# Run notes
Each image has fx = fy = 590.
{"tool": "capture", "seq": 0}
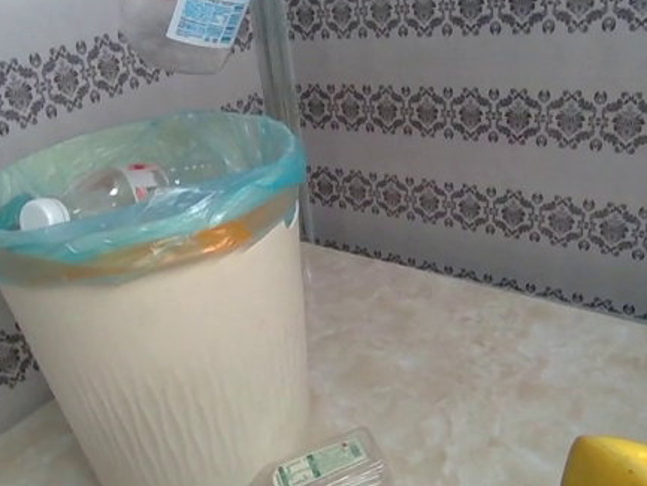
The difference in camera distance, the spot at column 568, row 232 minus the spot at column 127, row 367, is 369 millimetres.
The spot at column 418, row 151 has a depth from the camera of 842 millimetres.
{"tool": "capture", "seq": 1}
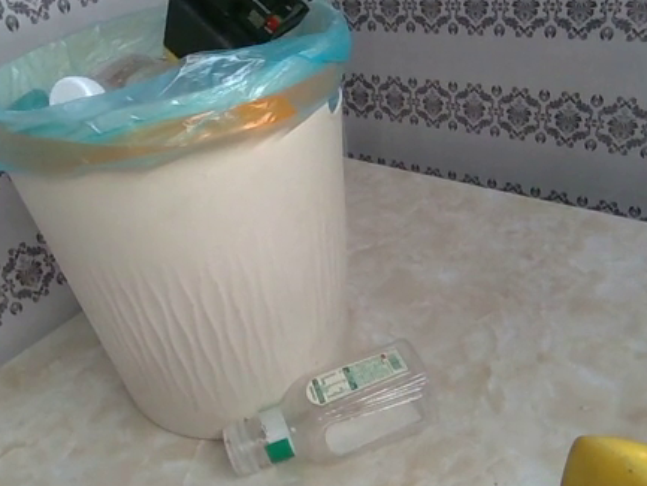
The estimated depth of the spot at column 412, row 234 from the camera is 707 millimetres.
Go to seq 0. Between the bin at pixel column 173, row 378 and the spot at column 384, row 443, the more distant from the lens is the spot at column 384, row 443.
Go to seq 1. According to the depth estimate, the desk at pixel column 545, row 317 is 566 millimetres from the camera.
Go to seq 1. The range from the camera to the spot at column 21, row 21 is 542 millimetres.
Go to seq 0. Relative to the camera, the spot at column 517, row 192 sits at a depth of 788 millimetres.
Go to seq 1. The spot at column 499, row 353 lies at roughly 536 millimetres from the camera.
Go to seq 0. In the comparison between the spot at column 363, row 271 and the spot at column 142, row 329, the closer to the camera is the spot at column 142, row 329.
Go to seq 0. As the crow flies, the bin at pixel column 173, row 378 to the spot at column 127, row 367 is 35 millimetres.
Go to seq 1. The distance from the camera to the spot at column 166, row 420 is 489 millimetres.
